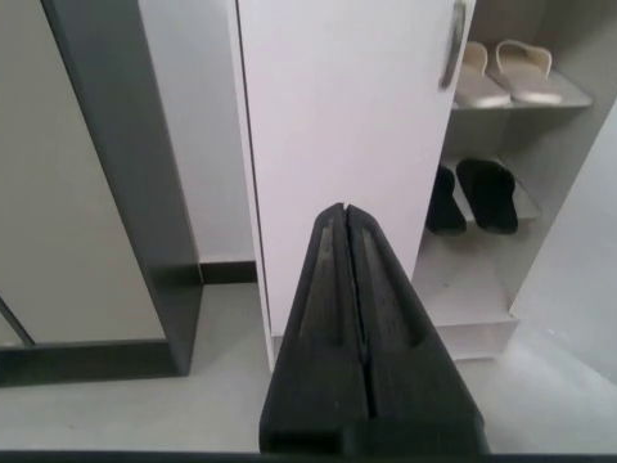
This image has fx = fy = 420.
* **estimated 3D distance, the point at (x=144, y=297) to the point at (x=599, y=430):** 84.7 cm
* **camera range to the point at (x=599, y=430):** 75.9 cm
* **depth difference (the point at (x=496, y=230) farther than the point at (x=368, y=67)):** 19.7 cm
